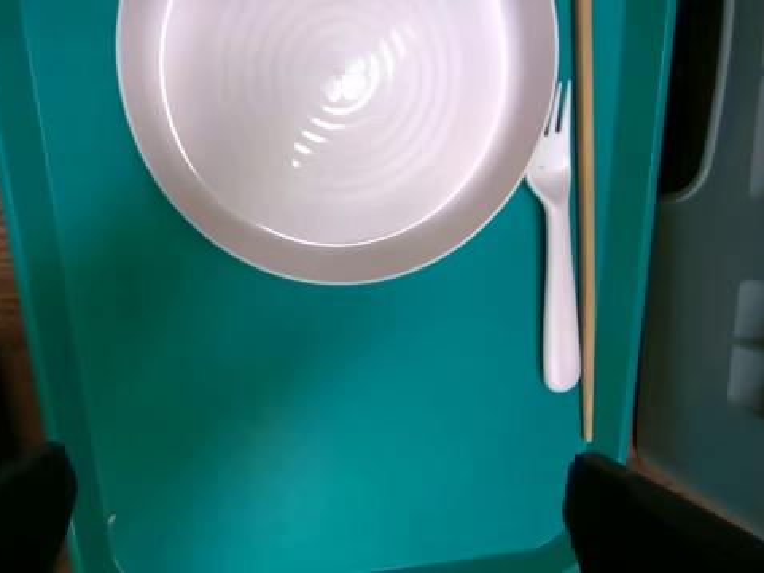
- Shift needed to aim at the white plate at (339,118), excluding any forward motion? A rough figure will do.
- Right: 9 millimetres; up: 38 millimetres
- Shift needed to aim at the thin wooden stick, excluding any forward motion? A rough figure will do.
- Right: 126 millimetres; up: 43 millimetres
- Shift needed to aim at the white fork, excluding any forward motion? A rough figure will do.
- Right: 111 millimetres; up: 11 millimetres
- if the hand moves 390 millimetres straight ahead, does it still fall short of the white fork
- No
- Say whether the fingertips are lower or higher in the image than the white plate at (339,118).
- Lower
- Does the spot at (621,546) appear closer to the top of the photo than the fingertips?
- No
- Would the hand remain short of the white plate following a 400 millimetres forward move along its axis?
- No
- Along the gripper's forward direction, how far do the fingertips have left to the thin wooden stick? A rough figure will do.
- 190 millimetres
